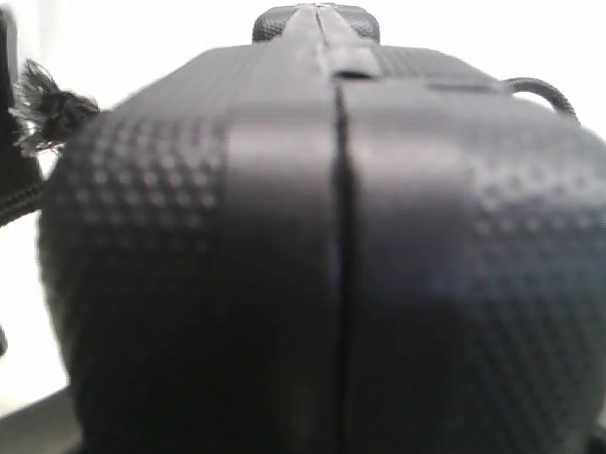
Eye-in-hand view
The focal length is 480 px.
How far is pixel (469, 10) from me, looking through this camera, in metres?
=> 0.433
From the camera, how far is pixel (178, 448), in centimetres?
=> 5.3
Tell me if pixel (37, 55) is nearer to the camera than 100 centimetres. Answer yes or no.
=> Yes
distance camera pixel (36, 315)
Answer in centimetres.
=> 33.3
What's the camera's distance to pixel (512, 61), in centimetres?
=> 43.7
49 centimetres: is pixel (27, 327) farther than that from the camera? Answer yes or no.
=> No
